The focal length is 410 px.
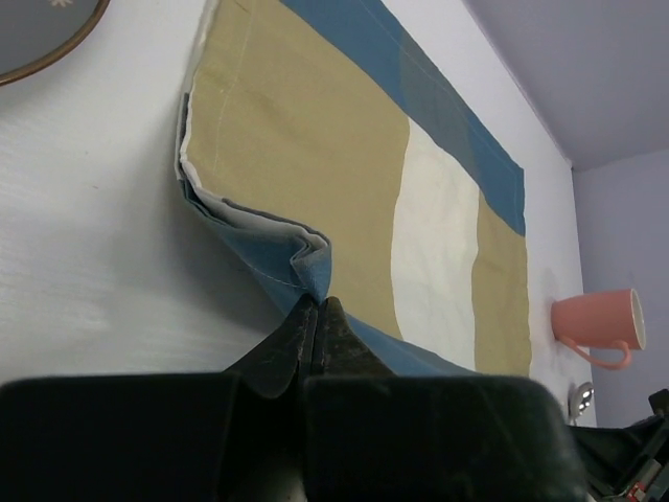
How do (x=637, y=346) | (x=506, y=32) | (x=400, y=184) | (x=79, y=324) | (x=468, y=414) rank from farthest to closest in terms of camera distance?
(x=506, y=32), (x=637, y=346), (x=400, y=184), (x=79, y=324), (x=468, y=414)

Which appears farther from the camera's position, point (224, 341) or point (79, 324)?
point (224, 341)

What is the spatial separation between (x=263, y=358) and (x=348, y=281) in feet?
0.618

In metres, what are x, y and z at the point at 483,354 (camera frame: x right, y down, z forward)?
(0.146, 0.097, 0.408)

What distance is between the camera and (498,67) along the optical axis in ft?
2.057

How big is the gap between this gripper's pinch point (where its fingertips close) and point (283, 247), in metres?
0.030

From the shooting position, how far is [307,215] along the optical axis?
0.842 feet

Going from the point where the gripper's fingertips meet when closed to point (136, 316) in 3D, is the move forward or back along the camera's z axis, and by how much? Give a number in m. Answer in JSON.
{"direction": "forward", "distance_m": 0.026}

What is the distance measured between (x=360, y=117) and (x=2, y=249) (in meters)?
0.244

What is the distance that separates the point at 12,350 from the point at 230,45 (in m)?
0.188

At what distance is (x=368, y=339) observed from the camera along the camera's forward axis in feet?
0.897

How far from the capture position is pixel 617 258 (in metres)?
0.800

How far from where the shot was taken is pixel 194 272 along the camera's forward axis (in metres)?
0.198

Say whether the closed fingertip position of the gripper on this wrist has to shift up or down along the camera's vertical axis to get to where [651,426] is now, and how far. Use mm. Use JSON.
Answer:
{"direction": "down", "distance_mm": 154}

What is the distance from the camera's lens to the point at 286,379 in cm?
7.5

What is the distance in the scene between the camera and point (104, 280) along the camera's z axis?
168 mm

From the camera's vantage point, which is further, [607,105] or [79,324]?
[607,105]

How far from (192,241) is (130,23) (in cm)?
10.9

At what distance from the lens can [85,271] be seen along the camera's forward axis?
16.4cm

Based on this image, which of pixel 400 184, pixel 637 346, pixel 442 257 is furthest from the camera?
pixel 637 346

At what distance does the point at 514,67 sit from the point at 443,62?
274 mm

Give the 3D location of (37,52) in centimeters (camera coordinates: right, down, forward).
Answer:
(-11.2, -7.6, 15.1)

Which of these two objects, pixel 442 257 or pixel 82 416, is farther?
pixel 442 257

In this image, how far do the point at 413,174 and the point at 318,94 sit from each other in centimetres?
11.9

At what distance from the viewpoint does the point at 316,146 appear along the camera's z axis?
0.274 metres

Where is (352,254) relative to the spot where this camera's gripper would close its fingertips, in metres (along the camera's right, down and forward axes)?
(0.016, -0.018, 0.133)

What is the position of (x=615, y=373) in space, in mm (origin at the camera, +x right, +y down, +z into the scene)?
(508, 214, 740)
